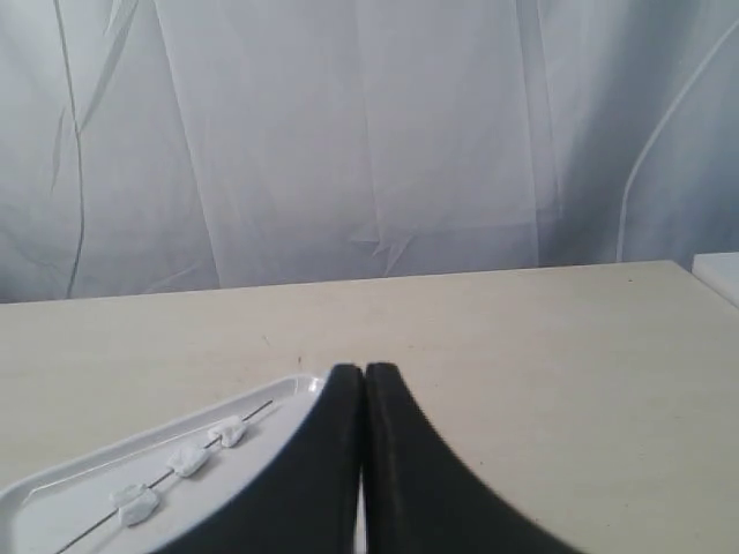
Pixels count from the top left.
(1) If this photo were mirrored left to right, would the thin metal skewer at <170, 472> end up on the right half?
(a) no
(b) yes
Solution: b
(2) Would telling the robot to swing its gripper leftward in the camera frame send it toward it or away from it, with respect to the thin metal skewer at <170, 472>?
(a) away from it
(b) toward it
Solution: b
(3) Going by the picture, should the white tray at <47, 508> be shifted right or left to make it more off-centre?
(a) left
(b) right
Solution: a
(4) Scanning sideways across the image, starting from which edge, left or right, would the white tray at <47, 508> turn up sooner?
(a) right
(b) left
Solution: b
